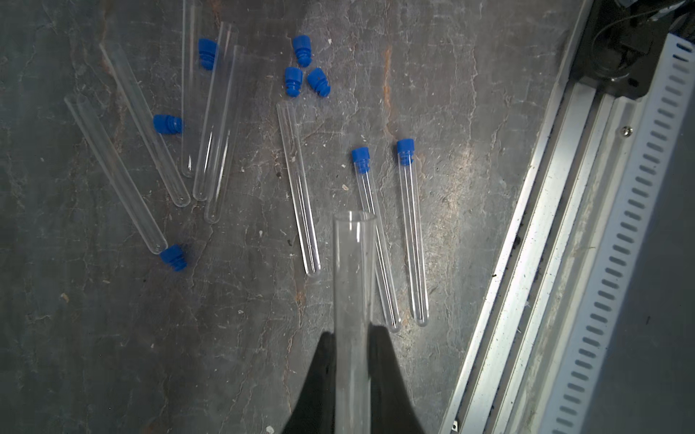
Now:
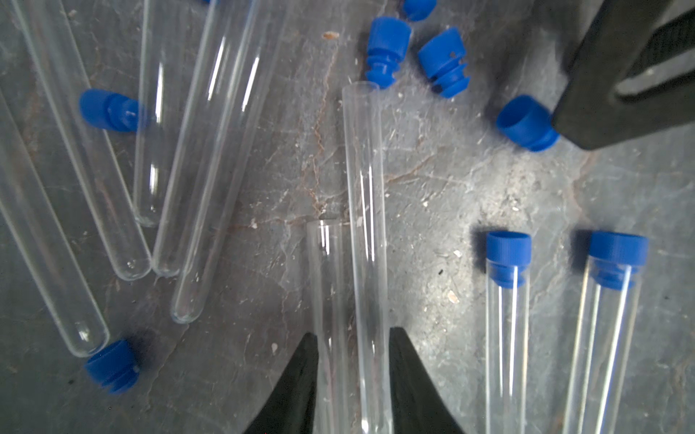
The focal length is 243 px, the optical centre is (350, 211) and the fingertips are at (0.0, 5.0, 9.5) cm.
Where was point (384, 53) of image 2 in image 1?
[292, 81]
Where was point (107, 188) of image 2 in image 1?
[164, 164]
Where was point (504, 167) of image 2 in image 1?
[356, 122]
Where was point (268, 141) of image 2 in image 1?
[245, 128]
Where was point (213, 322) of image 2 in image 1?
[226, 226]
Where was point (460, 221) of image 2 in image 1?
[342, 150]
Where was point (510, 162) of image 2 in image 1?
[358, 120]
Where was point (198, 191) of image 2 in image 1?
[213, 157]
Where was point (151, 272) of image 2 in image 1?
[191, 201]
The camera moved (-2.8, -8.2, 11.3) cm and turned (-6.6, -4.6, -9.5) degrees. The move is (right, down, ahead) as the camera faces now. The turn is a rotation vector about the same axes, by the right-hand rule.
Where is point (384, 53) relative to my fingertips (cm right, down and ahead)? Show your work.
In image 1: (292, 81)
Lens distortion: small, but non-square pixels can throw off triangulation
Depth by eye ~ 9.3 cm
Right of the camera ~ 1.3 cm
Down from the camera ~ -5.7 cm
Offset = (right, down, depth) - fingertips = (1.3, -5.7, 9.3) - (0.0, 5.0, 9.5) = (1.3, -10.7, -0.2) cm
Would the fingertips close on that exact spot? no
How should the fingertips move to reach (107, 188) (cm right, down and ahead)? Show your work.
In image 1: (164, 164)
Lens distortion: small
Corrected for the turn = (164, 164) rotated by (6.6, 4.6, 9.5) degrees = (199, 109)
Shift in x = 199 - 107 = 92 px
Pixels from centre = 199 - 350 = -151 px
Depth = (focal length * move right - pixels from centre * move ahead) / shift = (243 * (-2.8) - (-151) * 11.3) / 92 = (-680.4 - (-1706.3)) / 92 = 1025.9 / 92 = 11.2 cm
Right of the camera ~ -11.3 cm
Down from the camera ~ -0.9 cm
Offset = (right, down, depth) - fingertips = (-11.3, -0.9, 11.2) - (0.0, 5.0, 9.5) = (-11.3, -5.9, 1.7) cm
Would the fingertips close on that exact spot? no
